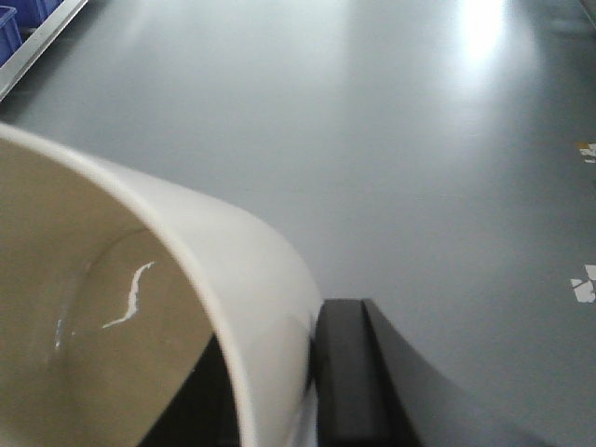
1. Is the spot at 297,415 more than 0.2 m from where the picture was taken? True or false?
false
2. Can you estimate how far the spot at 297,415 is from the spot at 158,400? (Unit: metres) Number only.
0.09
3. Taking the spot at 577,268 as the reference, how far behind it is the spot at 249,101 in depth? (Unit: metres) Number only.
0.71
